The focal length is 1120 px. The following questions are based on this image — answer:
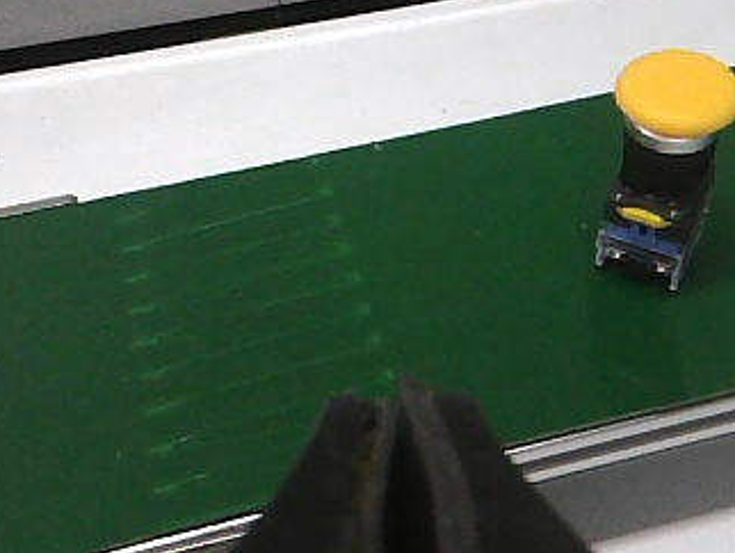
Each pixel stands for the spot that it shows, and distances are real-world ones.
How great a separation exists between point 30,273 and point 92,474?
9.2 centimetres

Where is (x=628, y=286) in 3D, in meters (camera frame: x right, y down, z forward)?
(0.090, 0.003, 0.383)

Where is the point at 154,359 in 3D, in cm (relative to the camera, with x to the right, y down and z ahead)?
(-7.1, 2.8, 37.7)

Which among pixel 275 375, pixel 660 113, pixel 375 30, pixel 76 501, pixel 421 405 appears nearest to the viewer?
pixel 421 405

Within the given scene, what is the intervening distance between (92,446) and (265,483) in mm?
57

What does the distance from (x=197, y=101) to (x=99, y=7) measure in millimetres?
76

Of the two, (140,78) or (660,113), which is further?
(140,78)

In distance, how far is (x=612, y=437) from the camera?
13.75 inches

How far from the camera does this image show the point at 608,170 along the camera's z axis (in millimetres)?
422

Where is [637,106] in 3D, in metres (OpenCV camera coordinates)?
(0.076, -0.048, 0.313)

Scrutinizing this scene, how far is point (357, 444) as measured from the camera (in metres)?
0.105

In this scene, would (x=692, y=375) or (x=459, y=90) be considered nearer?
(x=692, y=375)

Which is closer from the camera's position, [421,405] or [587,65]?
[421,405]

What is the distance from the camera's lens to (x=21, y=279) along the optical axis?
15.88 inches

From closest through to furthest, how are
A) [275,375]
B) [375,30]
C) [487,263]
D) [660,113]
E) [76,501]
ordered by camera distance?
[660,113] → [76,501] → [275,375] → [487,263] → [375,30]

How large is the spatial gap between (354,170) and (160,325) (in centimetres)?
9.8

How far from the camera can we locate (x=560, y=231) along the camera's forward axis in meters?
0.402

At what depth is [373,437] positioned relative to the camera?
0.107m

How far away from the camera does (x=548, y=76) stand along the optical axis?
56.9 cm

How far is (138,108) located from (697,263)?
1.000 ft

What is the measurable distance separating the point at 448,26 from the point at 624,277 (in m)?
0.260

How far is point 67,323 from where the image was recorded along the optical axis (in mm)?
390

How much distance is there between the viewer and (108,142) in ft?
1.813
